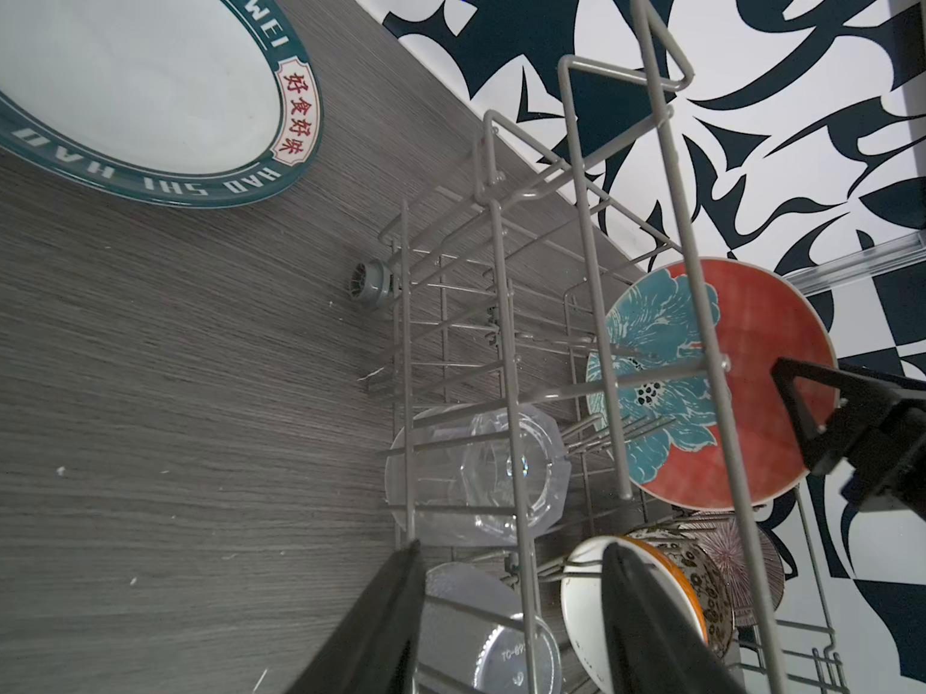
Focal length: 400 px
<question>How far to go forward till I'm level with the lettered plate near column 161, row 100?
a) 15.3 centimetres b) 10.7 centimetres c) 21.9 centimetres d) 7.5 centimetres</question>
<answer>c)</answer>
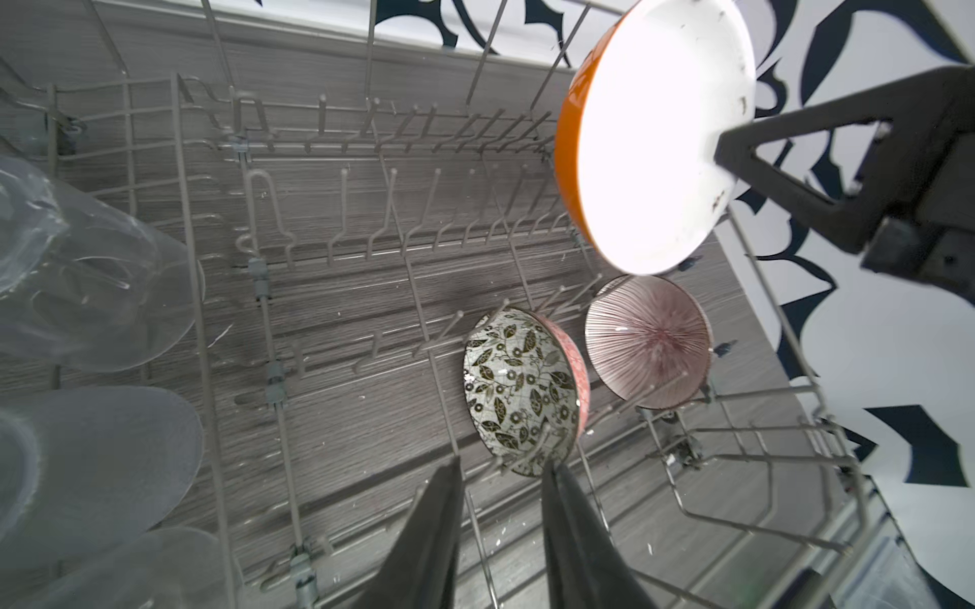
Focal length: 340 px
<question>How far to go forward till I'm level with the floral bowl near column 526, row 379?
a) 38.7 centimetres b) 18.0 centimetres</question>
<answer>b)</answer>
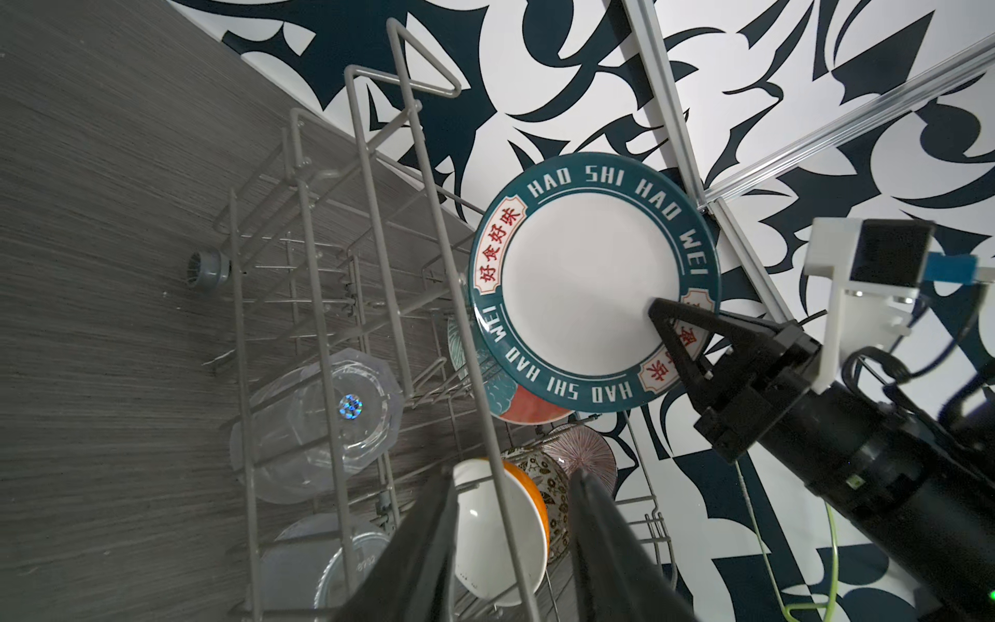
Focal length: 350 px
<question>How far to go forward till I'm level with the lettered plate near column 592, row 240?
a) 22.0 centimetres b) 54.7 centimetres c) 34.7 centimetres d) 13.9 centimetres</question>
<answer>a)</answer>
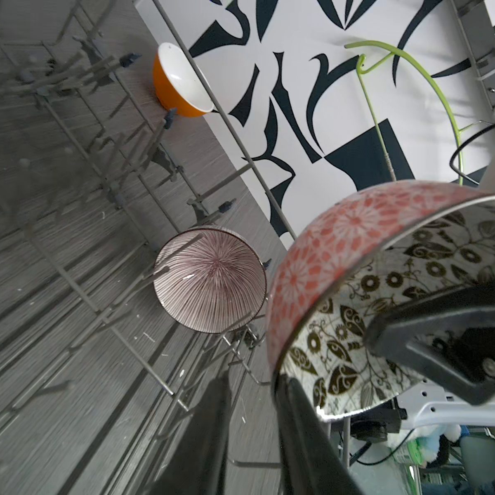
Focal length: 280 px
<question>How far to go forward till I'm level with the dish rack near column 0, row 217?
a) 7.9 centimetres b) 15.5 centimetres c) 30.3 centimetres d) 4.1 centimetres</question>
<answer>b)</answer>
